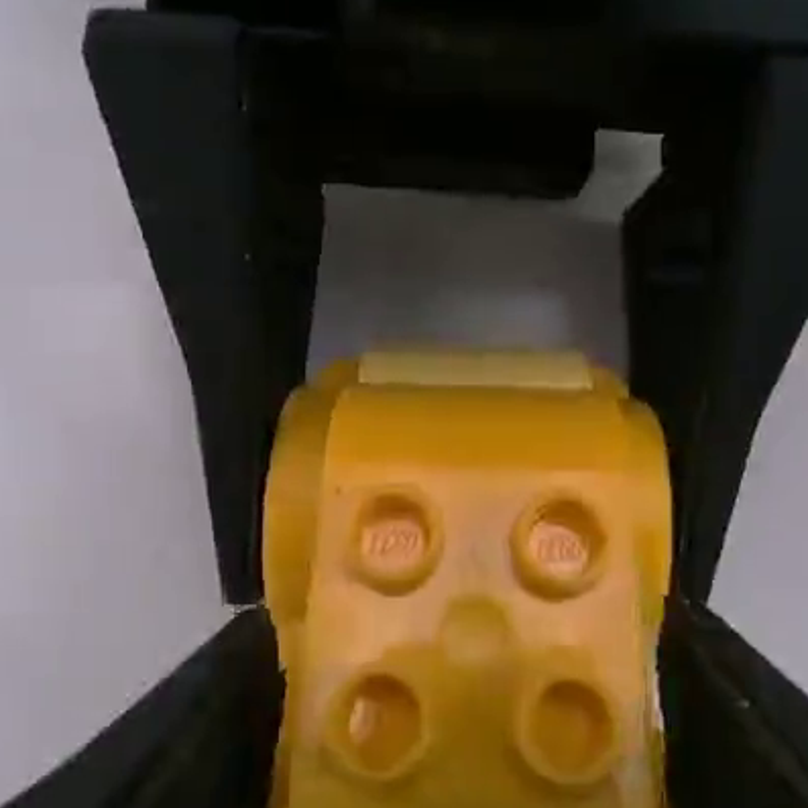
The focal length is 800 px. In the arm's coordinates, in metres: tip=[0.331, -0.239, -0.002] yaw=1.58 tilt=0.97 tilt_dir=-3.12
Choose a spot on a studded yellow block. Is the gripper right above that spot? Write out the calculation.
Studded yellow block: pixel (477, 546)
Going straight down, the gripper lands at: (473, 648)
Offset right in the picture ≈ 0.001 m
Offset up in the picture ≈ 0.008 m
Picture right, in the arm's axes = (cos(yaw), sin(yaw)) = (cos(1.58), sin(1.58)) = (-0.009, 1.000)
Picture up, in the arm's axes = (-sin(yaw), cos(yaw)) = (-1.000, -0.009)
Move = offset right * picture right + offset up * picture up = 0.001 * (-0.009, 1.000) + 0.008 * (-1.000, -0.009) = (-0.008, 0.001) m
Goal = tip + move = (0.331, -0.239) + (-0.008, 0.001) = (0.323, -0.238) m
Distance to move = sqrt((-0.008)^2 + 0.001^2) = 0.008 m
Lined up (within 0.02 m)? 0.008 < 0.02, so yes
